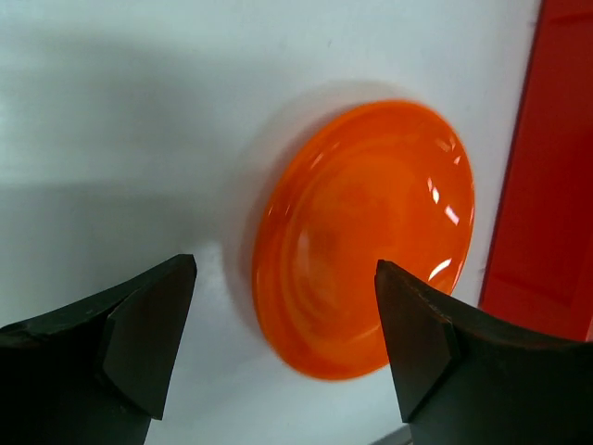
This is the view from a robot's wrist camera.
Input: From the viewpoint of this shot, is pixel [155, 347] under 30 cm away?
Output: Yep
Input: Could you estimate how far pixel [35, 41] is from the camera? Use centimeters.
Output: 10.7 cm or so.
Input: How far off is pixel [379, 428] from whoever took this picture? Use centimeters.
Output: Its depth is about 26.2 cm.
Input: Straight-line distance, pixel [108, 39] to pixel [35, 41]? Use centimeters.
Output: It comes to 2.0 cm.
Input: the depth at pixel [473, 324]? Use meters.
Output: About 0.080 m.
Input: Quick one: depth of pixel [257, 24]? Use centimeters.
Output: Its depth is about 14.0 cm.
